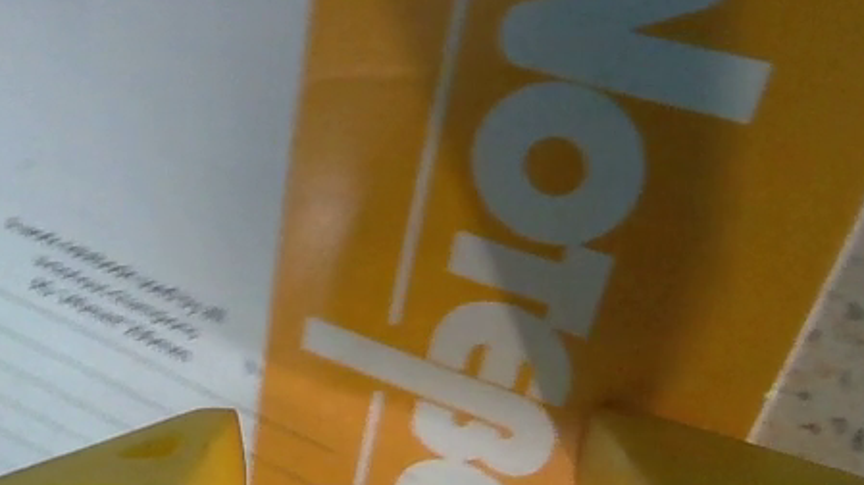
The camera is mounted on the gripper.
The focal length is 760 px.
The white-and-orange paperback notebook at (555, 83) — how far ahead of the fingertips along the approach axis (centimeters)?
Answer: 0.6 cm
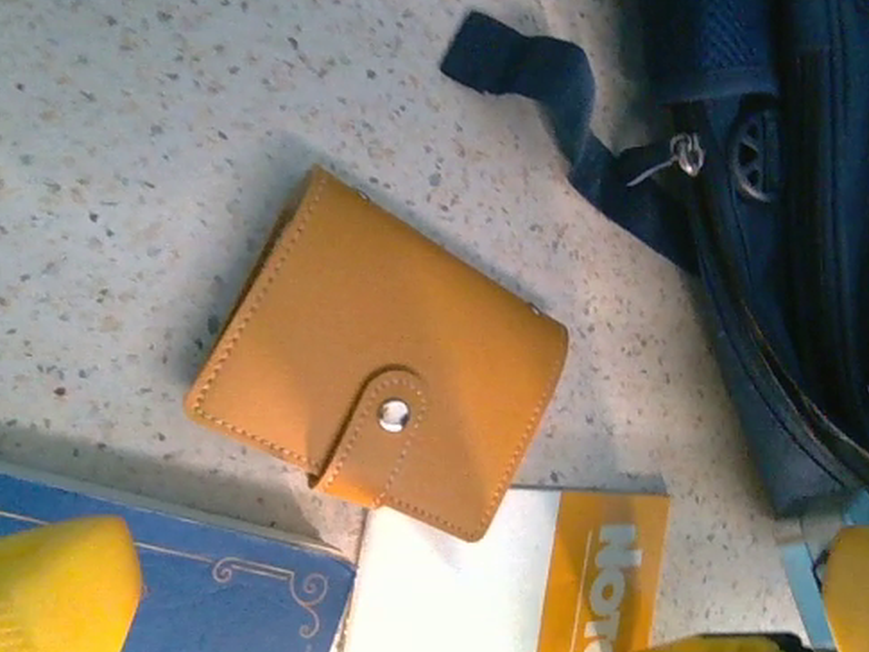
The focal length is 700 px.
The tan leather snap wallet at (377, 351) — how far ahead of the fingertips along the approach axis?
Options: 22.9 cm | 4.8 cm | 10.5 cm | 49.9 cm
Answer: 10.5 cm
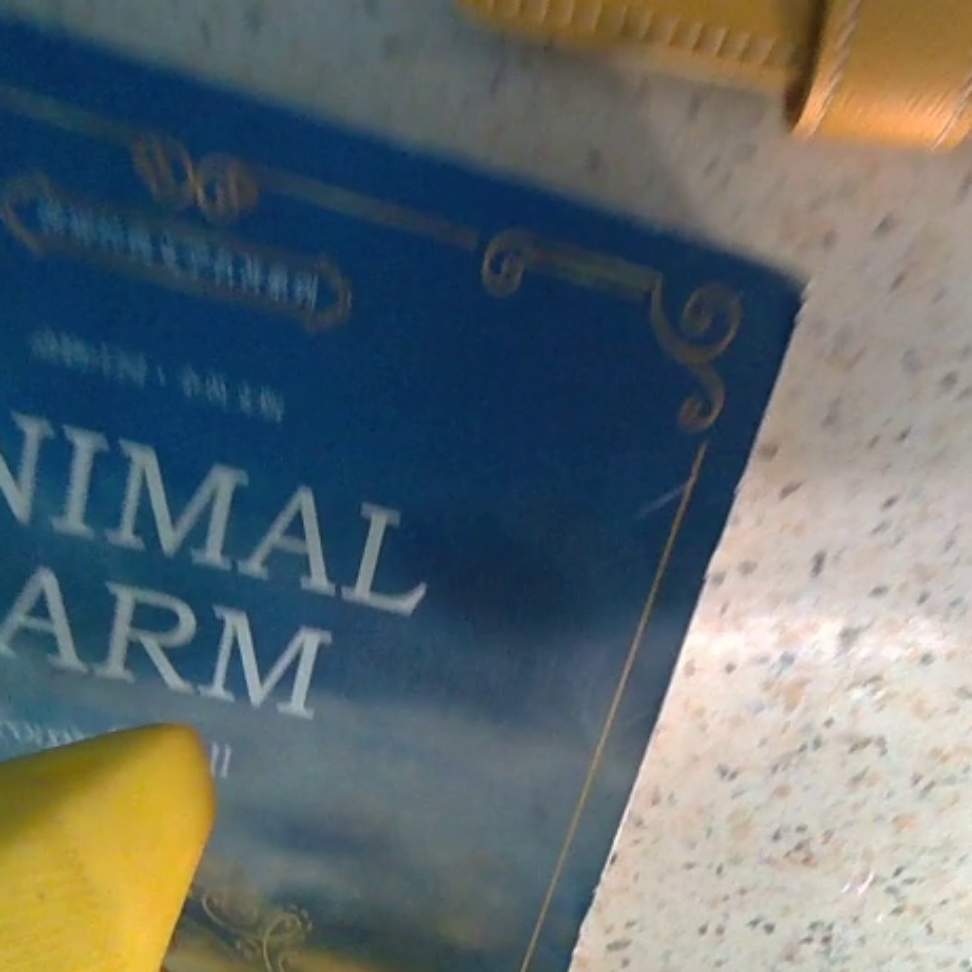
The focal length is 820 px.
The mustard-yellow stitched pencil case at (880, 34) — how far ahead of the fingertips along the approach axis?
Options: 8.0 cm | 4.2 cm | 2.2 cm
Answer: 4.2 cm
